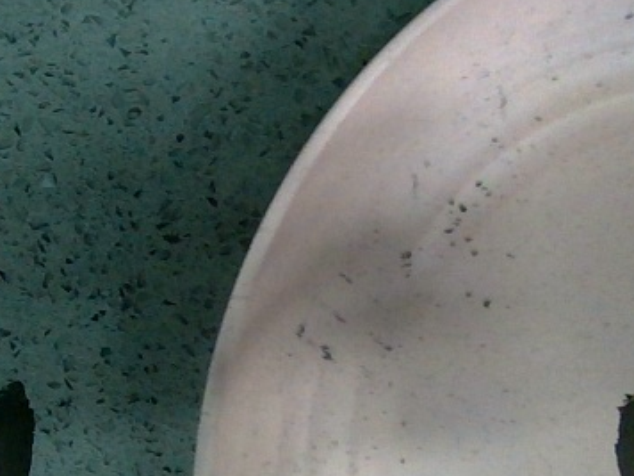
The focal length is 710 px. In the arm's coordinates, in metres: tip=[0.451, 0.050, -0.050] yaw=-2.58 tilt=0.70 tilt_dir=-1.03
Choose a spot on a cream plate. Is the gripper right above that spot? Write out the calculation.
Cream plate: pixel (558, 205)
Spot straight below the gripper: (299, 406)
Gap right in the image ≈ 0.054 m
Gap up in the image ≈ 0.042 m
Image right, in the arm's axes = (cos(yaw), sin(yaw)) = (cos(-2.58), sin(-2.58)) = (-0.846, -0.533)
Image up, in the arm's axes = (-sin(yaw), cos(yaw)) = (0.533, -0.846)
Move = gap right · image right + gap up · image up = 0.054 · (-0.846, -0.533) + 0.042 · (0.533, -0.846) = (-0.023, -0.064) m
Goal = tip + move = (0.451, 0.050) + (-0.023, -0.064) = (0.428, -0.014) m
Length of the move = √((-0.023)² + (-0.064)²) = 0.068 m
Lined up (within 0.02 m)? 0.068 ≥ 0.02, so no
